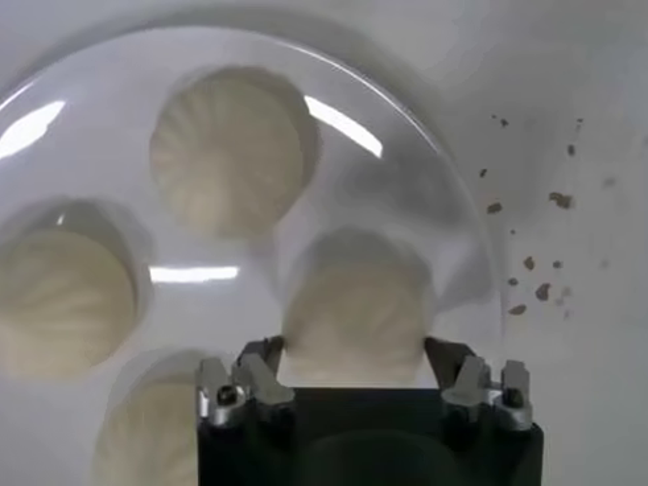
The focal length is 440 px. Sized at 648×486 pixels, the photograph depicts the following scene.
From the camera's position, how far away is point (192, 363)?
25.8cm

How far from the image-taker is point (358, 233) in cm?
25.0

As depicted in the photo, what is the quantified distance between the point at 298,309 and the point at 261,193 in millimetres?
69

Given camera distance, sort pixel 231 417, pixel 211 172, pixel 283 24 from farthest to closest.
pixel 283 24 > pixel 211 172 > pixel 231 417

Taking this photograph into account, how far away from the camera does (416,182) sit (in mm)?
236

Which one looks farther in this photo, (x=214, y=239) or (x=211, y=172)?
(x=214, y=239)

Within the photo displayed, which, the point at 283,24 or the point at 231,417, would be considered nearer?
the point at 231,417

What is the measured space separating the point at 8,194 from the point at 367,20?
21.3cm

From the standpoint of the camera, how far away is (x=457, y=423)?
0.14 metres

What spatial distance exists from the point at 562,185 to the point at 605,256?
0.05 meters

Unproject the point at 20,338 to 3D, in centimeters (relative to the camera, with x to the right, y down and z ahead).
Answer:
(-13.8, 4.4, 20.1)

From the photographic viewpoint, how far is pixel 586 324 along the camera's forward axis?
262mm

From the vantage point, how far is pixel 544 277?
25.9 cm

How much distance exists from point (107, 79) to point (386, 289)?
181 millimetres

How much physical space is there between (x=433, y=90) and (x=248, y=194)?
0.399 feet

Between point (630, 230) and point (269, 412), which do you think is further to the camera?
point (630, 230)

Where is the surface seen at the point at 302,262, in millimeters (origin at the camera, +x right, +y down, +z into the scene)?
(-12, 11, 253)

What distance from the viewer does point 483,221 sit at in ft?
0.84

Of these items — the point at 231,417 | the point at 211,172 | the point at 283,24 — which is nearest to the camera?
the point at 231,417

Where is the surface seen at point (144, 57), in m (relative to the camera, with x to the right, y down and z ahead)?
(-0.089, -0.092, 0.220)

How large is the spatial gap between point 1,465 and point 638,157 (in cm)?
40.6

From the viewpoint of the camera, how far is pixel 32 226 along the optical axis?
238 mm

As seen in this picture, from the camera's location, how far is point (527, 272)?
259mm
